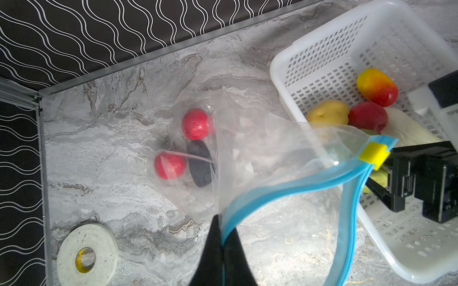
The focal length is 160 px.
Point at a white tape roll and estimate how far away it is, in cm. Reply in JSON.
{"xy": [93, 235], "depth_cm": 32.1}
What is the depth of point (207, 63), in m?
0.39
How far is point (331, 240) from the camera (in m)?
0.30
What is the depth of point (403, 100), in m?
0.32
